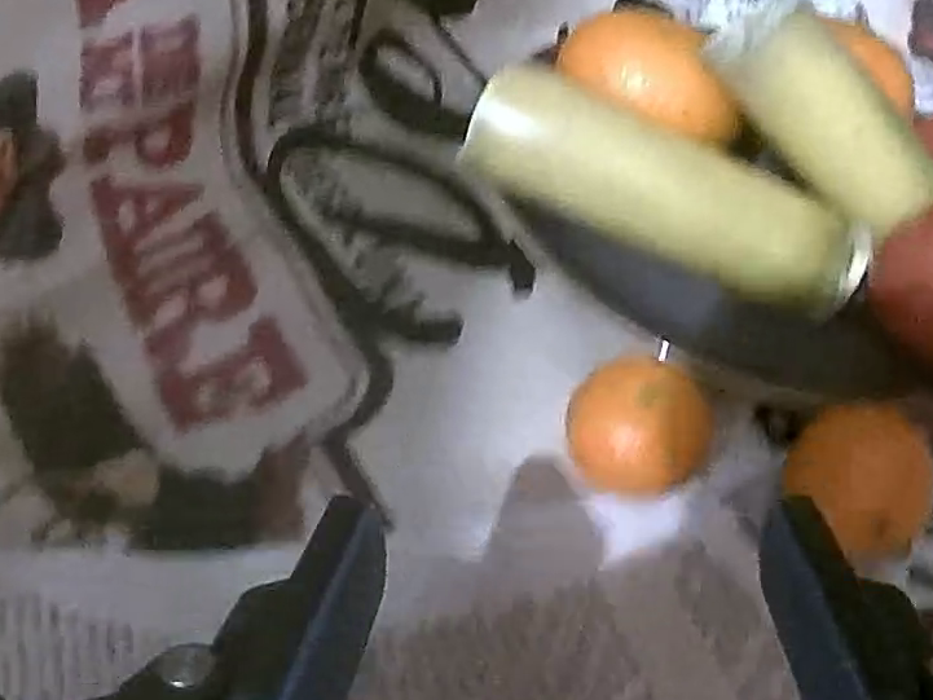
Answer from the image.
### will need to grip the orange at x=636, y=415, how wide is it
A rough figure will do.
3 centimeters

